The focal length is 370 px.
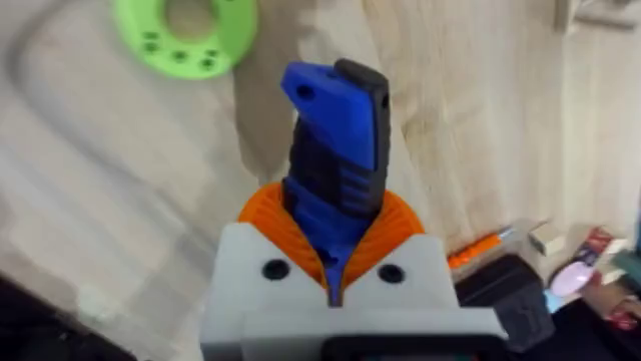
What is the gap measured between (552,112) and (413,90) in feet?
0.61

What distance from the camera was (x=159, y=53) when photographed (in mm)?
251

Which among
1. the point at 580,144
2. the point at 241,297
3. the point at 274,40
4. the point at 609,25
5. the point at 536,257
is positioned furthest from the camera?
the point at 536,257

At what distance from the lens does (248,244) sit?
147mm

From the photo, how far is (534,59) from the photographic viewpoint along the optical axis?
36.8cm

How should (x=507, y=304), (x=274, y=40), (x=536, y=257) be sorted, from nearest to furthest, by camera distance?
(x=274, y=40), (x=507, y=304), (x=536, y=257)

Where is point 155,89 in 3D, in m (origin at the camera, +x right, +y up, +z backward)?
(-0.130, 0.066, -0.282)

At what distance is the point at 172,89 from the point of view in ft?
0.94

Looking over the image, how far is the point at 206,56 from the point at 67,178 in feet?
0.52

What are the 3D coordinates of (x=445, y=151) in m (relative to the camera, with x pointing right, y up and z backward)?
(0.130, 0.025, -0.396)

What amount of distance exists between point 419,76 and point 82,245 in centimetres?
34.5

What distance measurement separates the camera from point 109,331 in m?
0.40

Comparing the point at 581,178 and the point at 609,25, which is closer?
the point at 609,25

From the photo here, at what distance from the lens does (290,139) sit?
33.6 cm

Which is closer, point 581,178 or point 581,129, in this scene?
point 581,129

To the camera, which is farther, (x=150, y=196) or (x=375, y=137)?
(x=150, y=196)

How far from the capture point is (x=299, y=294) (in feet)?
0.41

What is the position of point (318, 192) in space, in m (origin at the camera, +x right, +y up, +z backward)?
(-0.003, -0.008, -0.168)

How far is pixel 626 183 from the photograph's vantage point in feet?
1.72

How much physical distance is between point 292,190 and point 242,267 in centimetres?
4.8

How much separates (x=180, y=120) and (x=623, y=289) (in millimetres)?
737

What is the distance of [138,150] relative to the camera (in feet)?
0.99

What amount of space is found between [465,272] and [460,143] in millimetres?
223
